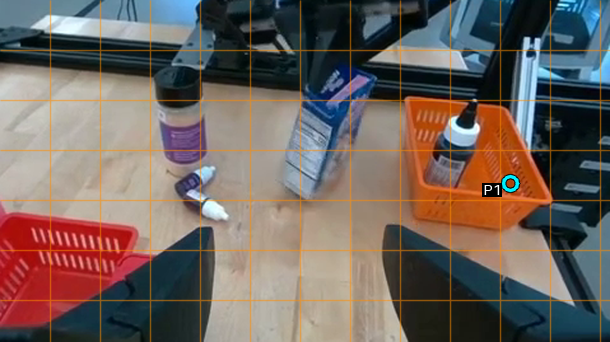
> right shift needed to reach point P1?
Yes.
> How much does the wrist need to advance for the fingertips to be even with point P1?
About 29.0 centimetres.
